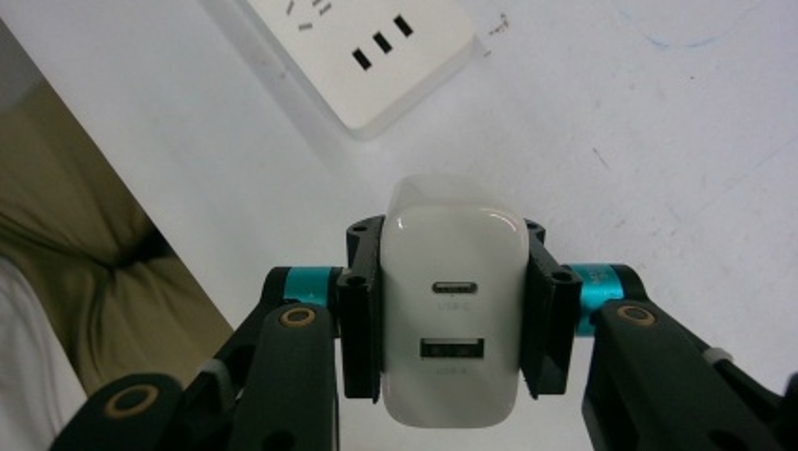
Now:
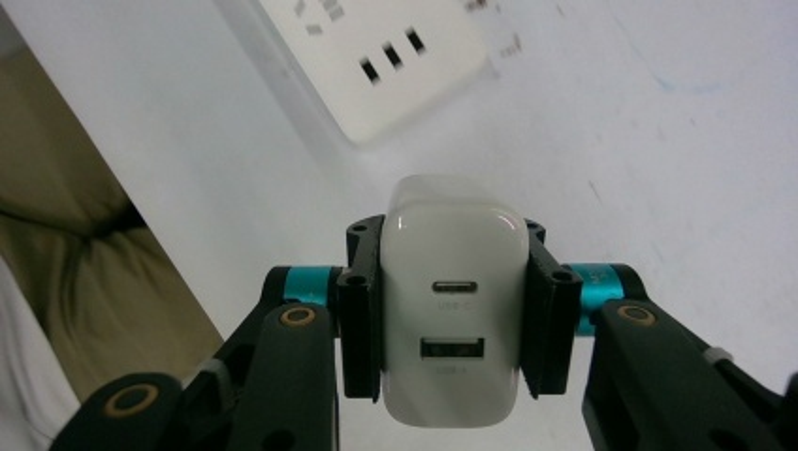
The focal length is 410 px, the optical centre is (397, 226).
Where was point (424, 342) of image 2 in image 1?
moved
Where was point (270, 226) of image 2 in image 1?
[279, 224]
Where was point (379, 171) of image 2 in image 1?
[381, 159]
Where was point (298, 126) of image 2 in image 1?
[299, 124]
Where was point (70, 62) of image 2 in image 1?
[82, 88]
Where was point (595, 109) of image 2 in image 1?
[590, 75]
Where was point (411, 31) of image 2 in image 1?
[397, 17]
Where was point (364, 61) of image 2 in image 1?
[355, 50]
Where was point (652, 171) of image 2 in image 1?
[655, 130]
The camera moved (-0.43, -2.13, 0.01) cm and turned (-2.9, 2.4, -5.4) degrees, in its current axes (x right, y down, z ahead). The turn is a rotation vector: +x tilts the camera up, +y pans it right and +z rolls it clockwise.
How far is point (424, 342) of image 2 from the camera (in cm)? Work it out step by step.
In image 1: it moved, so can't triangulate
Estimated depth ~ 9.1 cm
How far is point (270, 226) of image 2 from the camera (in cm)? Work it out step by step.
In image 1: (279, 224)
Lens distortion: small
With the camera's turn undone = (279, 224) rotated by (2.9, -2.4, 5.4) degrees = (262, 191)
Shift in y = 191 - 226 = -35 px
Pixels from centre = 191 - 226 = -35 px
Depth = (focal length * move down - pixels from centre * move ahead) / shift = (410 * (-2.13) - (-35) * 0.01) / (-35) = (-873.3 - (-0.35)) / (-35) = -872.95 / (-35) = 24.9 cm
